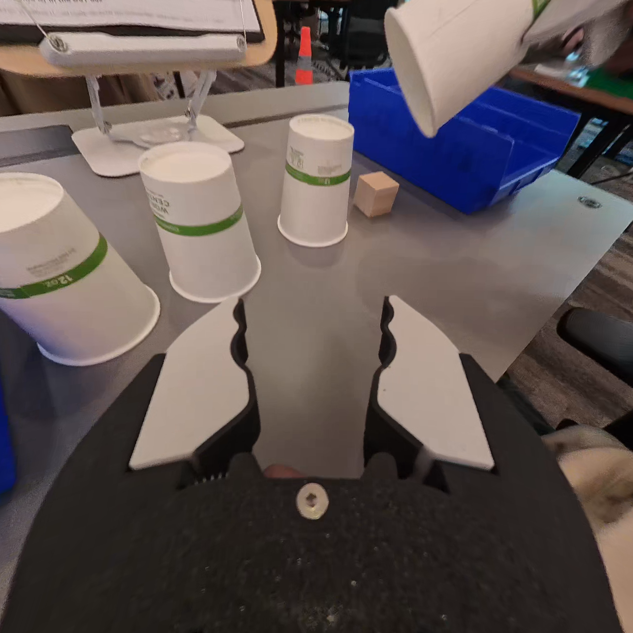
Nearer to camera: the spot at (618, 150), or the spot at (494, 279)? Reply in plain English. The spot at (494, 279) is closer.
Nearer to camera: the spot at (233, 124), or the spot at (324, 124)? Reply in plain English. The spot at (324, 124) is closer.
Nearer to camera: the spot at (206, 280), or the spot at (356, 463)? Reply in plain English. The spot at (356, 463) is closer.
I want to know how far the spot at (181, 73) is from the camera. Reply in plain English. About 70.9in from the camera.
